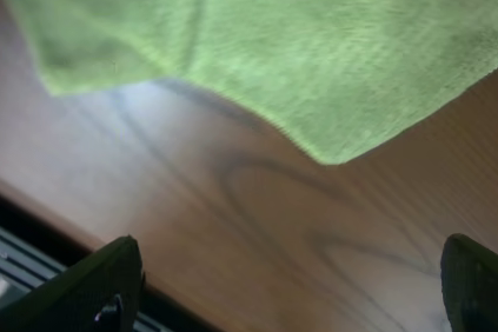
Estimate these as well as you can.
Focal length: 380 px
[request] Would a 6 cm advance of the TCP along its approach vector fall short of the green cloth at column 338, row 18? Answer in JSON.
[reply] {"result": true}
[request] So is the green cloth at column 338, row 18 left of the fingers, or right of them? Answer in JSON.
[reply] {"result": "right"}
